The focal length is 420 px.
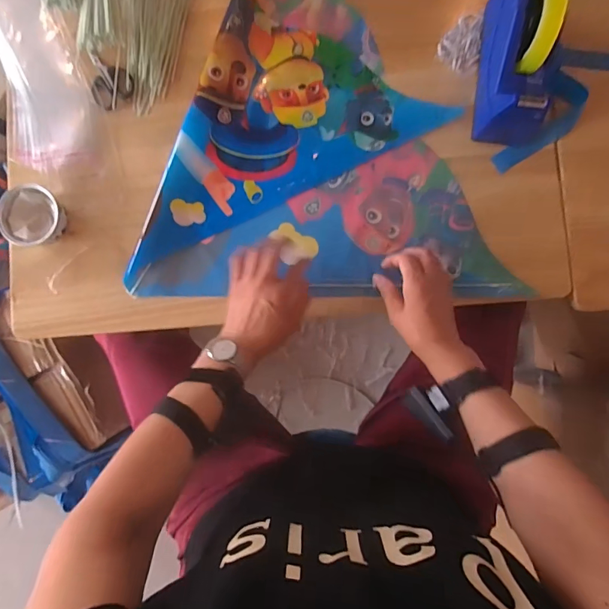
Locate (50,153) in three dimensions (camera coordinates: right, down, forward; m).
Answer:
(-0.370, -0.220, 0.604)

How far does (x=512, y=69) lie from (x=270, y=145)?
1.070 ft

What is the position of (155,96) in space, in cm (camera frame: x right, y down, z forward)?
(-21.8, -30.6, 60.9)

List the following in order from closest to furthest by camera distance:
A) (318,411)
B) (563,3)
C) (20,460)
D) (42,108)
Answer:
(563,3)
(42,108)
(20,460)
(318,411)

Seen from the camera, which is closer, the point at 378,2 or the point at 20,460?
the point at 378,2

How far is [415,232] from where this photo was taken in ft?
1.959

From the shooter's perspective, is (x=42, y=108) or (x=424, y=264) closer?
(x=424, y=264)

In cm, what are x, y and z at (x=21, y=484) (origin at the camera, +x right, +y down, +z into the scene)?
(-53.4, 33.9, 79.6)

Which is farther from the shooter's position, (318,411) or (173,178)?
(318,411)

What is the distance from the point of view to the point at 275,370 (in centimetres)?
111.6

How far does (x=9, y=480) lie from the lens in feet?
2.591

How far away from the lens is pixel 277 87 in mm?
606

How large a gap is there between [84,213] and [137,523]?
1.432ft

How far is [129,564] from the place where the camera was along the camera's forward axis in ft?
1.140

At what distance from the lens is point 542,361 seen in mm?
1064

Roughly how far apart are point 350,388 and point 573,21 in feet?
2.835

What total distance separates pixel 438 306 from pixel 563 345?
64.6 cm

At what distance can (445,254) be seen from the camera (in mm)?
591

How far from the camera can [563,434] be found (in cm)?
76.8

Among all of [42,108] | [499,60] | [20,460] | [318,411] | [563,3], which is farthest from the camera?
[318,411]

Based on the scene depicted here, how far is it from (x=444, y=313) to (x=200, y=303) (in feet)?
1.081

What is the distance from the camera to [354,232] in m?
0.596

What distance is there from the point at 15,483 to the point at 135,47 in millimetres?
790
